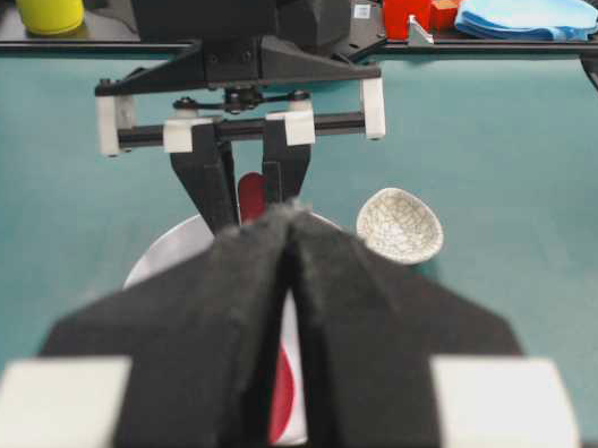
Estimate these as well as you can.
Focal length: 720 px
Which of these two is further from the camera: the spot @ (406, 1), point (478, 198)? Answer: the spot @ (406, 1)
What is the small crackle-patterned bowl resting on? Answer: the teal table surface
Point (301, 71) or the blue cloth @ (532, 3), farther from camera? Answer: the blue cloth @ (532, 3)
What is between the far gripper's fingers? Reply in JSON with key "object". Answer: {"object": "red object"}
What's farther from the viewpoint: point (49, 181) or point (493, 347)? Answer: point (49, 181)
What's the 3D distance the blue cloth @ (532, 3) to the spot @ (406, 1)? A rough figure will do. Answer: 17 centimeters
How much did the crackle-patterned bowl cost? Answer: I can't tell its price from the photo.
